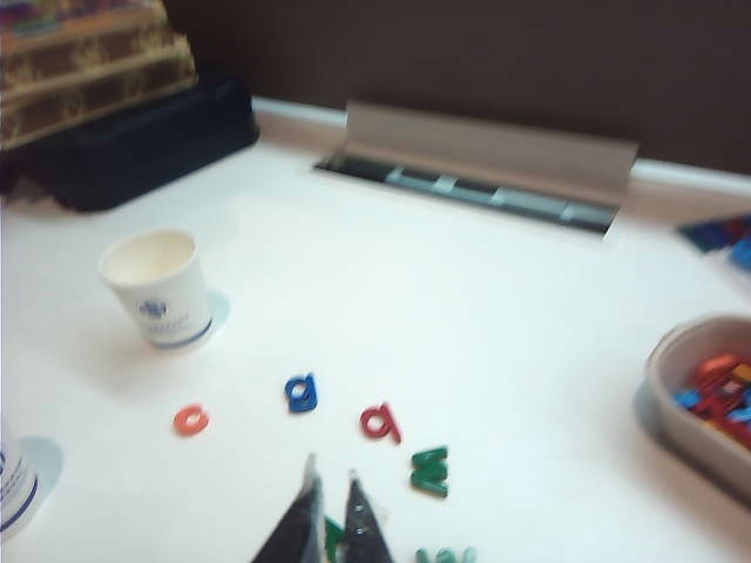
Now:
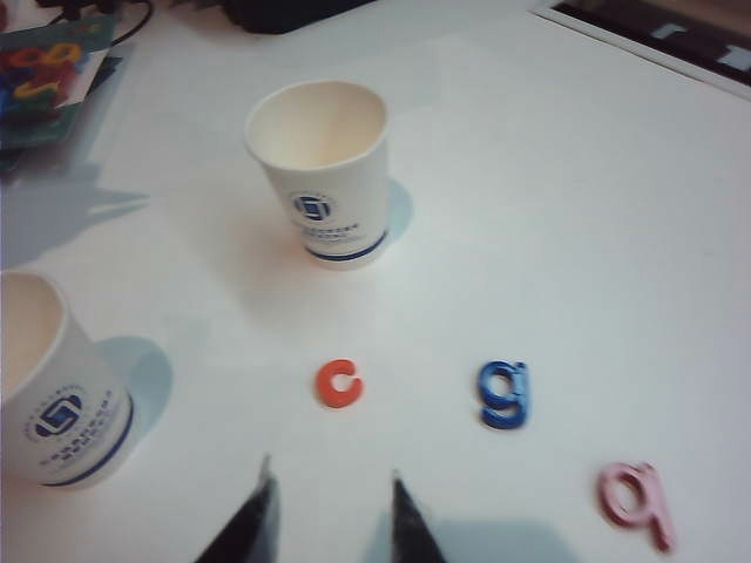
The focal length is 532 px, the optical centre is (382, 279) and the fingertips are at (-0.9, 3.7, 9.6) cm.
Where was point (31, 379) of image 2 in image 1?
out of view
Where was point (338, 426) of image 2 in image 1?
[196, 444]
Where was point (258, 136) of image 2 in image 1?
[108, 270]
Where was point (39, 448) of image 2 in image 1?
out of view
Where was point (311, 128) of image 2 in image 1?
[144, 262]
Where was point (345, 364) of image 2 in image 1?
[194, 407]
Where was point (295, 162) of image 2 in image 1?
[136, 280]
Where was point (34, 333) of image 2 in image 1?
out of view
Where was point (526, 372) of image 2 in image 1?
[313, 376]
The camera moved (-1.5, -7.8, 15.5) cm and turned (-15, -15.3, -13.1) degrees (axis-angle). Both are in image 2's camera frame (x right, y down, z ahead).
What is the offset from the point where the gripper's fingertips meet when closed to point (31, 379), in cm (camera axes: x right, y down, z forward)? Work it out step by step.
In image 1: out of view, so can't triangulate
Estimated depth ~ 18.6 cm
Right of the camera = (x - centre x) * depth / focal length = (31 - 382) * 18.6 / 532 = -12.3 cm
Down from the camera = (y - centre y) * depth / focal length = (379 - 279) * 18.6 / 532 = 3.5 cm
From the fingertips = (right, down, depth) - fingertips = (-12.3, 3.5, 18.6) - (-0.9, 3.7, 9.6) = (-11.4, -0.2, 9.0) cm
Between the fingers? no
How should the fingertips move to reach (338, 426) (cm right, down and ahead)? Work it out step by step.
In image 1: (196, 444)
Lens distortion: small
With the camera's turn undone = (196, 444) rotated by (15, 15.3, 13.1) degrees = (334, 269)
Parallax in y = 269 - 426 = -157 px
Pixels from centre = 269 - 279 = -10 px
Depth = (focal length * move down - pixels from centre * move ahead) / parallax = (532 * (-7.8) - (-10) * 15.5) / (-157) = (-4149.6 - (-155)) / (-157) = -3994.6 / (-157) = 25.4 cm
Right of the camera = (x - centre x) * depth / focal length = (338 - 382) * 25.4 / 532 = -2.1 cm
Down from the camera = (y - centre y) * depth / focal length = (426 - 279) * 25.4 / 532 = 7.0 cm
From the fingertips = (right, down, depth) - fingertips = (-2.1, 7.0, 25.4) - (-0.9, 3.7, 9.6) = (-1.2, 3.3, 15.8) cm
Between the fingers? no
